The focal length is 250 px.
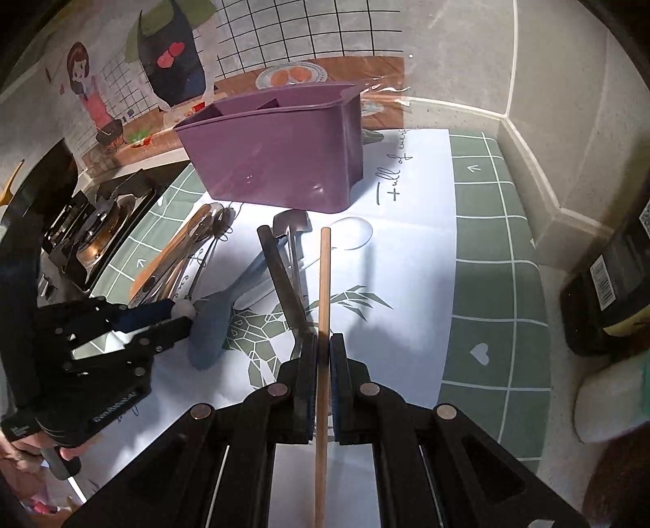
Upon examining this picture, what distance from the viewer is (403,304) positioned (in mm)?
172

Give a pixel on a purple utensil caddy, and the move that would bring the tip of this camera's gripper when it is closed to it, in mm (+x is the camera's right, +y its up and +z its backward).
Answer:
[276, 163], offset (-43, 135, -71)

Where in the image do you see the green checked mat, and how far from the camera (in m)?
(496, 228), 0.176 m

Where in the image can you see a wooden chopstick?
(324, 284)

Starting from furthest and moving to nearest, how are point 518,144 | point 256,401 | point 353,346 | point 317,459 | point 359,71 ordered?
point 359,71
point 518,144
point 353,346
point 317,459
point 256,401

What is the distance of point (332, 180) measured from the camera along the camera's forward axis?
7.94 inches

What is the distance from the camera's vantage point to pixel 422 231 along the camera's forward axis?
0.663ft

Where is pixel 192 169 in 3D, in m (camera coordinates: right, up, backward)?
(-0.199, 0.161, -0.316)

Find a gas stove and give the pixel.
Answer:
(94, 232)

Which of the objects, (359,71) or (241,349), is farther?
(359,71)

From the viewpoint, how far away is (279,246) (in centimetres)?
21.7

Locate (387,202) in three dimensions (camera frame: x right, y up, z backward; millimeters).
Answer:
(61, 70, -229)

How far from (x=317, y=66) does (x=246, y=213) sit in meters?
0.239

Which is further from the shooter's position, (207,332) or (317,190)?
(317,190)

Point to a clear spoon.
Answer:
[354, 236]

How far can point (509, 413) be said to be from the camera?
10.8cm

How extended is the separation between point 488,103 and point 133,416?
53.5cm

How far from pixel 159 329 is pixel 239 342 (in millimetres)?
62

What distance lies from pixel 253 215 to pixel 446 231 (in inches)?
7.45

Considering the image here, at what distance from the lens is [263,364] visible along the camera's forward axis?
16.4 cm

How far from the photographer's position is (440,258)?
18.4cm

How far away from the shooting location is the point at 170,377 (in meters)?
0.164
